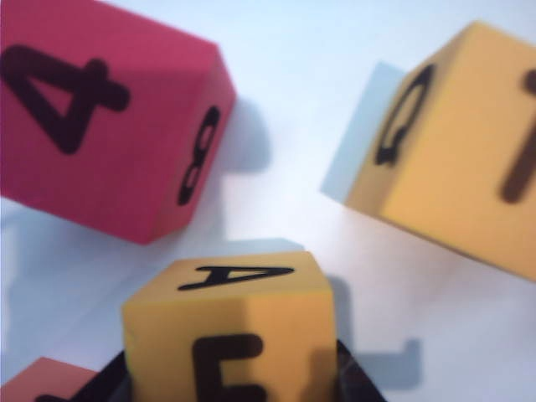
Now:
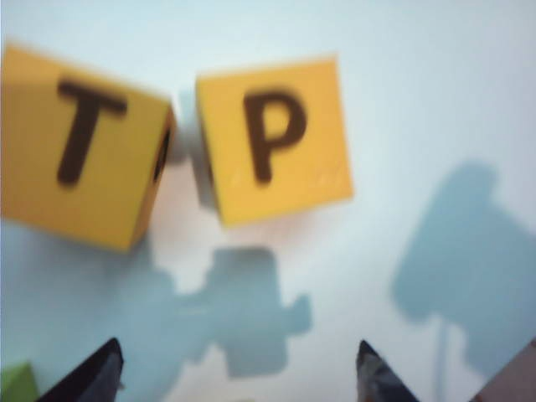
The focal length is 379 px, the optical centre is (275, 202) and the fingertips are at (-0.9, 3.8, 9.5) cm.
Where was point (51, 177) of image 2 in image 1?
[491, 191]
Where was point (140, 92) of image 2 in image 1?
out of view
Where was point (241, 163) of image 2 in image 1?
out of view
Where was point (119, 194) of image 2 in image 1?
out of view
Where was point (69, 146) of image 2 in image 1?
[521, 152]
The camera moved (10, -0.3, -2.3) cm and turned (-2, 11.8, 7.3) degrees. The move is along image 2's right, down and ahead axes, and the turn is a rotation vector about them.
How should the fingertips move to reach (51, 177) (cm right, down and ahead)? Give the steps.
Same point in image 1: (491, 191)
Lens distortion: small
With the camera's turn undone = (491, 191) rotated by (2, -11.8, -7.3) degrees = (394, 159)
Disparity in x = 394 - 51 = 343 px
Pixels from centre = 394 - 275 = 119 px
Depth = (focal length * move right - pixels from centre * move ahead) / disparity = (379 * 10 - 119 * (-2.3)) / 343 = (3790 - (-273.7)) / 343 = 4063.7 / 343 = 11.8 cm
Right of the camera = (x - centre x) * depth / focal length = (51 - 275) * 11.8 / 379 = -7.0 cm
Down from the camera = (y - centre y) * depth / focal length = (177 - 202) * 11.8 / 379 = -0.8 cm
From the fingertips = (right, down, depth) - fingertips = (-7.0, -0.8, 11.8) - (-0.9, 3.8, 9.5) = (-6.1, -4.6, 2.3) cm
Would the fingertips close on that exact spot? no
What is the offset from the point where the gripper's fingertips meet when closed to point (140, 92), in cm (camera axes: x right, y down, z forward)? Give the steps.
Same point in image 1: out of view, so can't triangulate
Depth ~ 12.3 cm
Right of the camera = (x - centre x) * depth / focal length = (140 - 275) * 12.3 / 379 = -4.4 cm
Down from the camera = (y - centre y) * depth / focal length = (92 - 202) * 12.3 / 379 = -3.6 cm
From the fingertips = (right, down, depth) - fingertips = (-4.4, -3.6, 12.3) - (-0.9, 3.8, 9.5) = (-3.5, -7.4, 2.8) cm
Would the fingertips close on that exact spot? no
